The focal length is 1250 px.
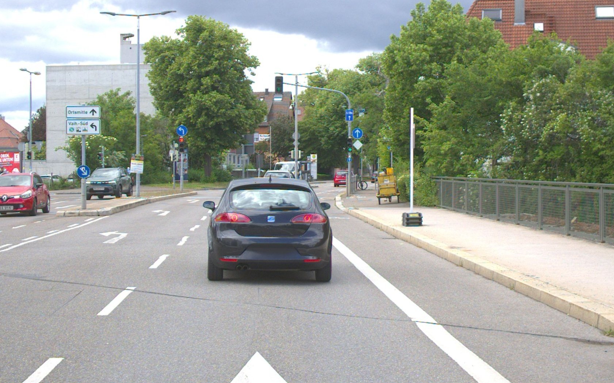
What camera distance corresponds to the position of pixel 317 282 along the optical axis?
16.8 meters

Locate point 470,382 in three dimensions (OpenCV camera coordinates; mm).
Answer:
(1207, 1404, 9270)

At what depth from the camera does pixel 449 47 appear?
48465mm

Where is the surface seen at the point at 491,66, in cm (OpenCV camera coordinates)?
(644, -435, 4368)

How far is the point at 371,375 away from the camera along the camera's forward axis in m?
9.55

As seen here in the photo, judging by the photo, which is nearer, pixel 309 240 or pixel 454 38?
pixel 309 240

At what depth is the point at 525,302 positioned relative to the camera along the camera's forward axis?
15.0 m

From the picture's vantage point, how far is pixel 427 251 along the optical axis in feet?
78.7

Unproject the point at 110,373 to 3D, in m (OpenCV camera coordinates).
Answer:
(-1.48, 1.36, 9.41)

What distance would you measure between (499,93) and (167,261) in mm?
24256

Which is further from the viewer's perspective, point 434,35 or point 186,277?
point 434,35

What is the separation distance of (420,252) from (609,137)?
58.2 feet

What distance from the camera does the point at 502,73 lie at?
140 ft

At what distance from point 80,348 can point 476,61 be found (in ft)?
113

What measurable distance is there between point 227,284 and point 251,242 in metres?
0.75

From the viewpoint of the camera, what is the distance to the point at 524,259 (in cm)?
1970

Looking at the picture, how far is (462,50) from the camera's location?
49.0m

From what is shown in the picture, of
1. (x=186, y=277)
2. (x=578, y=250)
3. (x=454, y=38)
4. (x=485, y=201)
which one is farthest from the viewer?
(x=454, y=38)

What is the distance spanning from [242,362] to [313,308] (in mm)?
4045

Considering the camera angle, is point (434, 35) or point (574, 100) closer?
point (574, 100)

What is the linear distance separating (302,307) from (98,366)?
4.51 metres

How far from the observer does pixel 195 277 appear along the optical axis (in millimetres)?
17625

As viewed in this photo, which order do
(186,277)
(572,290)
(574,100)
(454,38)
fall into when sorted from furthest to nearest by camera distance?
(454,38), (574,100), (186,277), (572,290)
